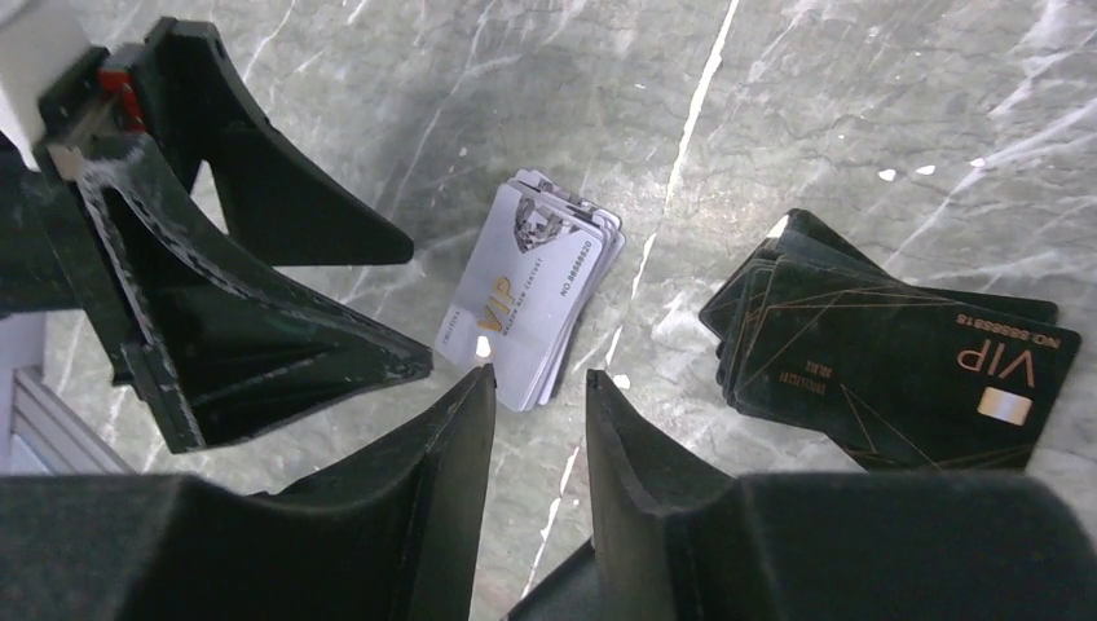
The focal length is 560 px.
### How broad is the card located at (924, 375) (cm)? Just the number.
5.5

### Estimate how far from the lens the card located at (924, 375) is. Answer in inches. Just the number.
6.9

